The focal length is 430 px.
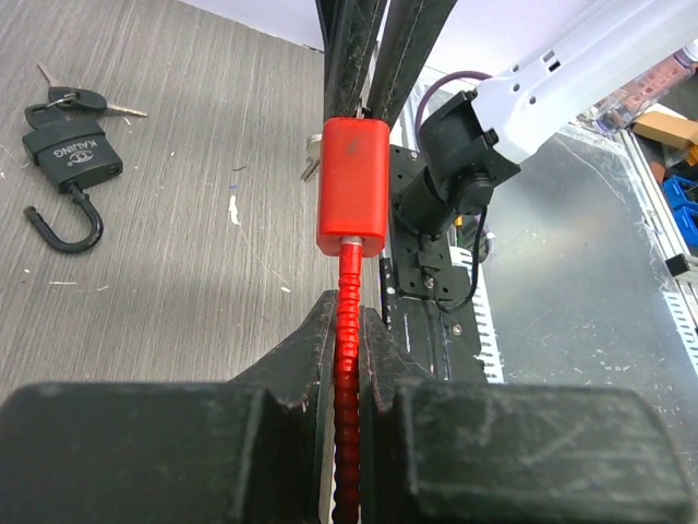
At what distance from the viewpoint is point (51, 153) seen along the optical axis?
1.087ft

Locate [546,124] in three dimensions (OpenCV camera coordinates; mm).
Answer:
(157, -111, 338)

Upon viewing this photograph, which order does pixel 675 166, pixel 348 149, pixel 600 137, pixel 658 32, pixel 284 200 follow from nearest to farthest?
1. pixel 348 149
2. pixel 658 32
3. pixel 284 200
4. pixel 600 137
5. pixel 675 166

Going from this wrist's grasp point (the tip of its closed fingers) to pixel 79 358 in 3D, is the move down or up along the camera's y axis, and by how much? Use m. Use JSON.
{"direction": "down", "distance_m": 0.049}

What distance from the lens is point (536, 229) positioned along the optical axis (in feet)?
1.889

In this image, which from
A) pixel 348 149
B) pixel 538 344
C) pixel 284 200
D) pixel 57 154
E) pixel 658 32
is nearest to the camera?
pixel 348 149

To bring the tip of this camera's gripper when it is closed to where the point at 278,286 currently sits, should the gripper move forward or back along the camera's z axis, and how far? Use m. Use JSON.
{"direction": "forward", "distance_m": 0.236}

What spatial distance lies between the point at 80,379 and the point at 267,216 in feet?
0.675

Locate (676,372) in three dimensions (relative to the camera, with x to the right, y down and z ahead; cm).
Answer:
(42.8, 14.2, 55.3)

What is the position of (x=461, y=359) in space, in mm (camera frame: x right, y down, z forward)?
(112, 95, 426)

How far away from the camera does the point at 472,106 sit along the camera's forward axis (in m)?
0.360

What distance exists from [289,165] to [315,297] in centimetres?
15.2

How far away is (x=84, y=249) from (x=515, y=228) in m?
0.481

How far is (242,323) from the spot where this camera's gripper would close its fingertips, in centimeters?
22.7

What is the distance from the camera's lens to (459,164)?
1.194 feet

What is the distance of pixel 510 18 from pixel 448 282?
424mm

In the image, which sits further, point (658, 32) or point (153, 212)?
point (153, 212)

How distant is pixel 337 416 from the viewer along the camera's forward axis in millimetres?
94

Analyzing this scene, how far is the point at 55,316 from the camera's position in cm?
30.4

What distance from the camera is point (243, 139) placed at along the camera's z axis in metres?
0.448

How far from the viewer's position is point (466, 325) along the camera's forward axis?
17.59 inches

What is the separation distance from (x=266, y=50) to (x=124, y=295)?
357 millimetres

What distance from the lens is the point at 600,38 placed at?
29.7cm

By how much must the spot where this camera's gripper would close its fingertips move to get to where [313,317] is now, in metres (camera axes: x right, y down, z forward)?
(-0.008, -0.001, -0.024)

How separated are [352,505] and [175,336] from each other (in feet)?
0.916
